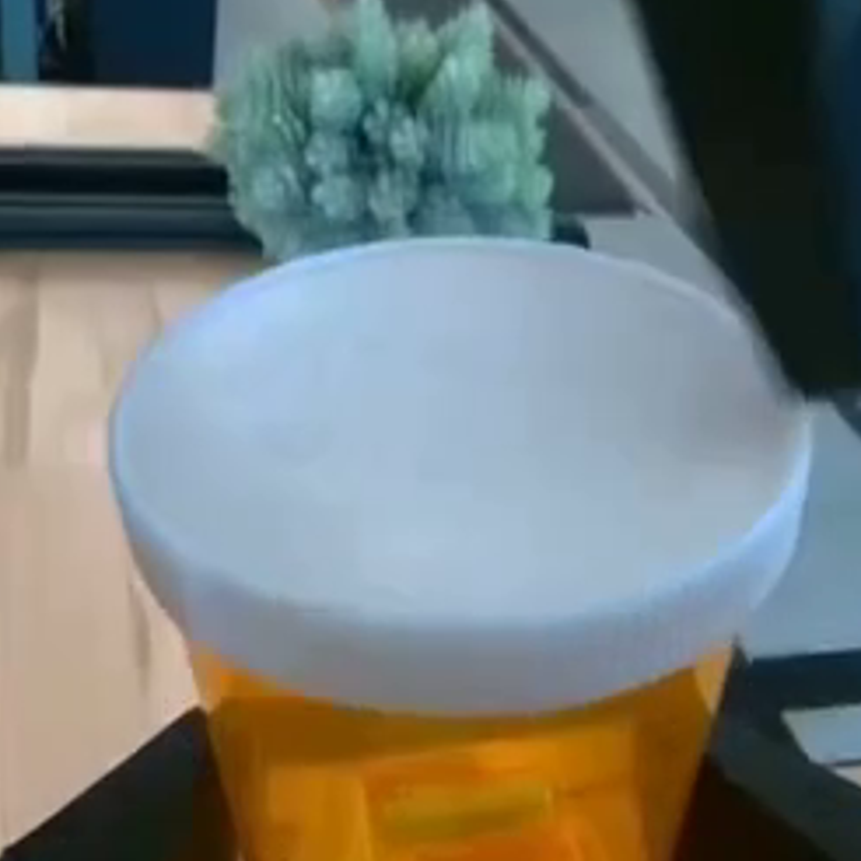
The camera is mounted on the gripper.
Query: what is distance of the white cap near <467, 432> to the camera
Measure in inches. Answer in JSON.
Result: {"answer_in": 3.3}
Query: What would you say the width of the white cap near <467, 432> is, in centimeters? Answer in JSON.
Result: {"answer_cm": 4.8}
